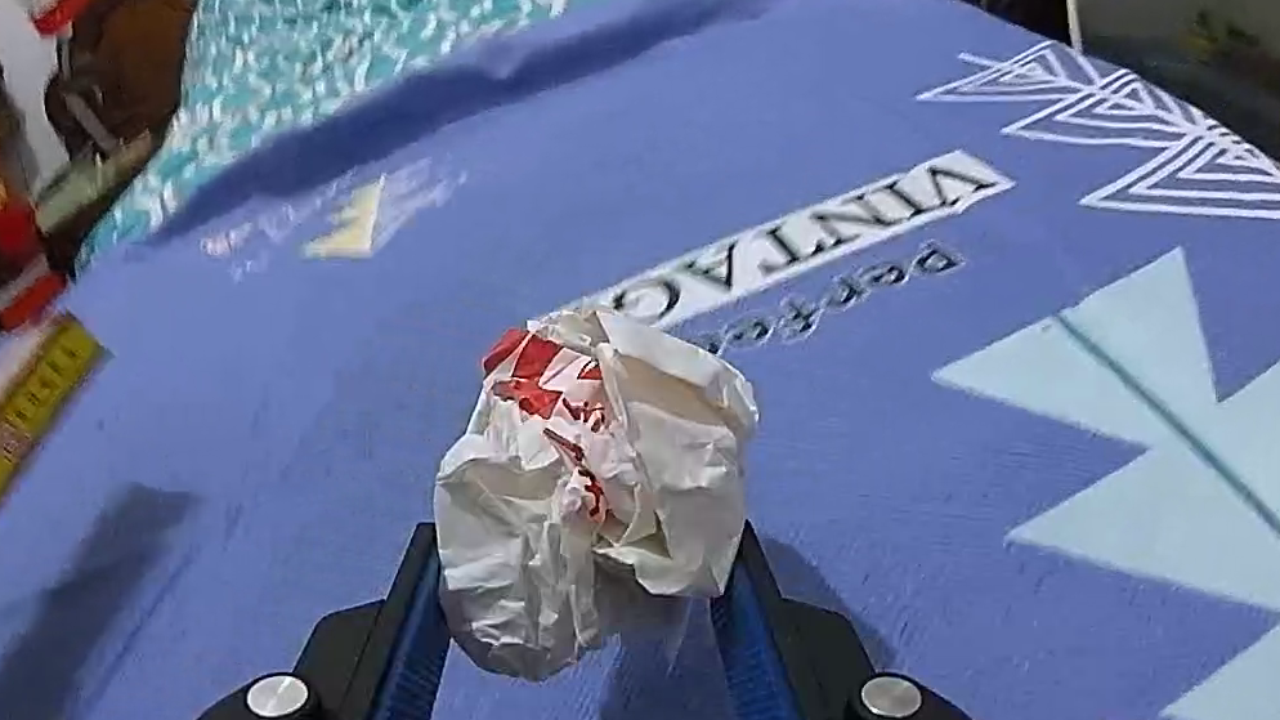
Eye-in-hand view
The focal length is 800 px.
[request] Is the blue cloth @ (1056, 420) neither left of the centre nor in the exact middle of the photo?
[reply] yes
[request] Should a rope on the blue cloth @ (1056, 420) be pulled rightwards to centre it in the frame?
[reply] no
